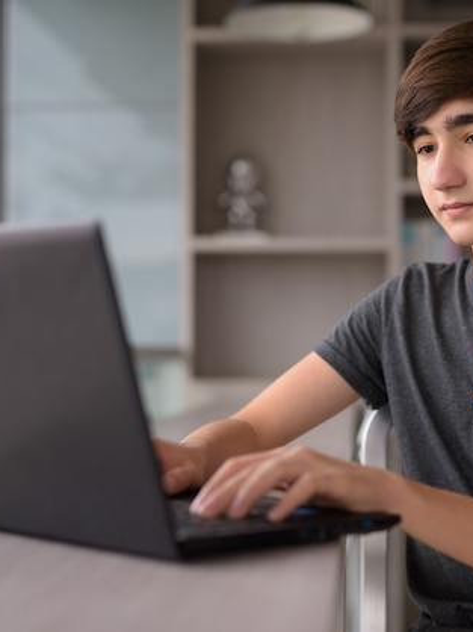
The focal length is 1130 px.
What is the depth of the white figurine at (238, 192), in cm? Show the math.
Endpoints: (251, 157), (228, 230)
Physical size: about 25.6 cm
Size in the image = sqrt((251 - 228)^2 + (230 - 157)^2) = 77 px
Distance = focal length * physical size / size in the image = 1130 * 25.6 / 77 = 375.7 cm
